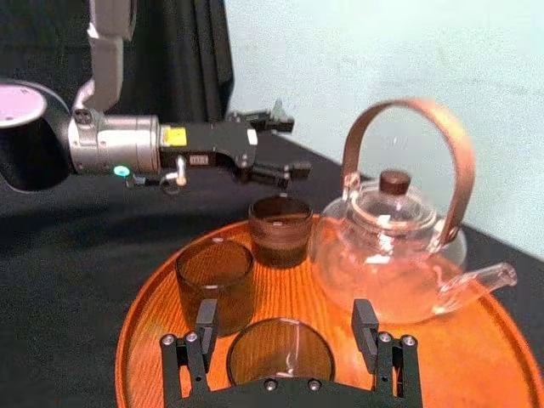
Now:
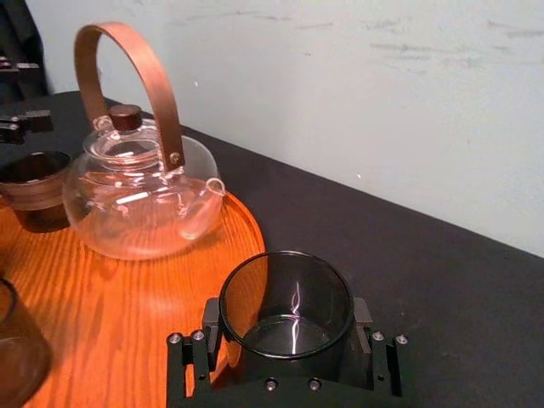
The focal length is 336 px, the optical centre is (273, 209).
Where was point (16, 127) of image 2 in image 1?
[288, 176]
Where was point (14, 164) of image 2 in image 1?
[259, 202]
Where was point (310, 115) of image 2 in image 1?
out of view
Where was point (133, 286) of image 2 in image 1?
hidden
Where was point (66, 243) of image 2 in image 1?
[298, 285]
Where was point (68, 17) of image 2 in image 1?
[269, 66]
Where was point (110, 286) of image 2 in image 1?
[353, 342]
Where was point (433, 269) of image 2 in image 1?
out of view
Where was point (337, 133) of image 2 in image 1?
out of view
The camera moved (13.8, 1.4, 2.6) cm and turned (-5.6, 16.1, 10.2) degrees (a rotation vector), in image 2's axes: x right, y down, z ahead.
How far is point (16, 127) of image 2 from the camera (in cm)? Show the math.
In image 1: (288, 176)
Lens distortion: small
With the camera's turn undone = (288, 176) rotated by (5.6, -16.1, -10.2) degrees = (182, 147)
Disparity in x = 182 − 16 = 166 px
Pixels from centre = 182 − 273 = -91 px
Depth = (focal length × move right − pixels from centre × move ahead) ÷ disparity = (336 × 13.8 − (-91) × 2.6) ÷ 166 = (4636.8 − (-236.6)) ÷ 166 = 4873.4 ÷ 166 = 29.4 cm
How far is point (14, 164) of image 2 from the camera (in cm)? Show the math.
In image 1: (259, 202)
Lens distortion: small
With the camera's turn undone = (259, 202) rotated by (5.6, -16.1, -10.2) degrees = (157, 179)
Disparity in x = 157 − 14 = 143 px
Pixels from centre = 157 − 273 = -116 px
Depth = (focal length × move right − pixels from centre × move ahead) ÷ disparity = (336 × 13.8 − (-116) × 2.6) ÷ 143 = (4636.8 − (-301.6)) ÷ 143 = 4938.4 ÷ 143 = 34.5 cm
